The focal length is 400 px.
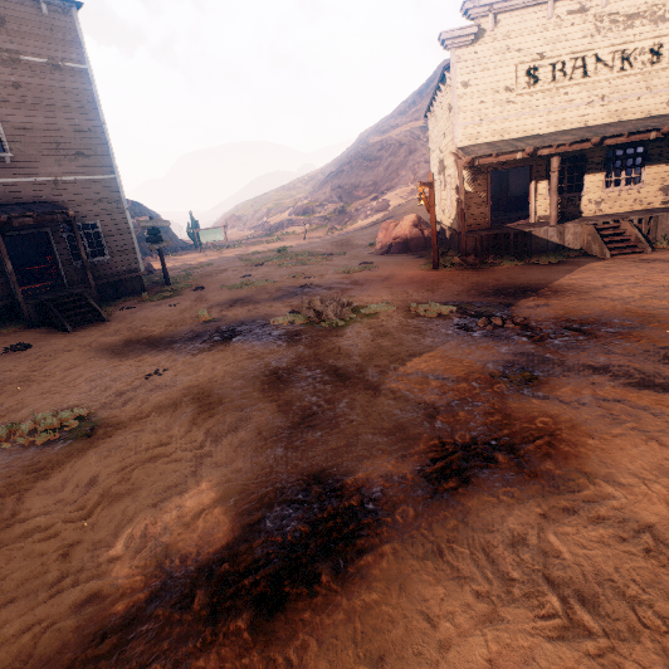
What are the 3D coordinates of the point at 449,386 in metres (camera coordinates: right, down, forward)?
(1.69, 0.76, 6.00)

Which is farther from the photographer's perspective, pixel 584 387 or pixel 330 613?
pixel 584 387

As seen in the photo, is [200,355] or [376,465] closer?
[376,465]

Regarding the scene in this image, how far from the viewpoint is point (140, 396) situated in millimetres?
6777

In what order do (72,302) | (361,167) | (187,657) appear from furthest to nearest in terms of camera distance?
1. (361,167)
2. (72,302)
3. (187,657)

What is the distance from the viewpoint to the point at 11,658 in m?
2.85

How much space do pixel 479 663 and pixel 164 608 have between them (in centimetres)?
227

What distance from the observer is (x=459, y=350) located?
7.27 metres

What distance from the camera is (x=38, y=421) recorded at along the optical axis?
6148 mm

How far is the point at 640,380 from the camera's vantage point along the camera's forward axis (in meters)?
5.47

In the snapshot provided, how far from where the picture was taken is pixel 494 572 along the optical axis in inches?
121

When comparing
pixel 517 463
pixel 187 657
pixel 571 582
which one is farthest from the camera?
pixel 517 463

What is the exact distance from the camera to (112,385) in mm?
7569

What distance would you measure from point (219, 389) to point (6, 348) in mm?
8504

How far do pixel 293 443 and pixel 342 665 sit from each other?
265cm

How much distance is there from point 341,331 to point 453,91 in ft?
38.7

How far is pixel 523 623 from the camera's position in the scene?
2.70m

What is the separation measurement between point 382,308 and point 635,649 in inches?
328

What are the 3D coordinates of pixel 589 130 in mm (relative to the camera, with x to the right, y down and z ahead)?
(8872, -7144, 14163)

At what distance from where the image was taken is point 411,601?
293 centimetres

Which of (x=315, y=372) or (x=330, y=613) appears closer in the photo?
(x=330, y=613)

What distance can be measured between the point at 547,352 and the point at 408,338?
8.13 ft

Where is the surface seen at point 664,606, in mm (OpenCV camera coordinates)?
(2126, 1753, 2693)
